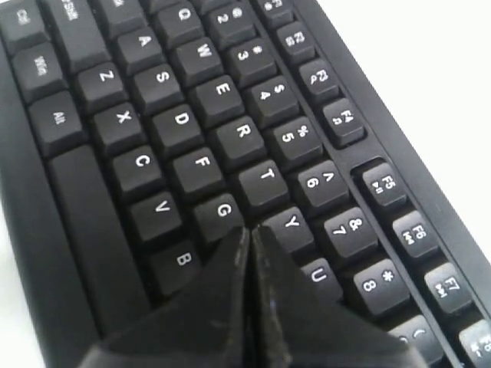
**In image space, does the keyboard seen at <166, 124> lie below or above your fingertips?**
above

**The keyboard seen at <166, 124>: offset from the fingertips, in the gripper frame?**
0.030 m left, 0.040 m up, 0.035 m forward

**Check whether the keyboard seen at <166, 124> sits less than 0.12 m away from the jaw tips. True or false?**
true

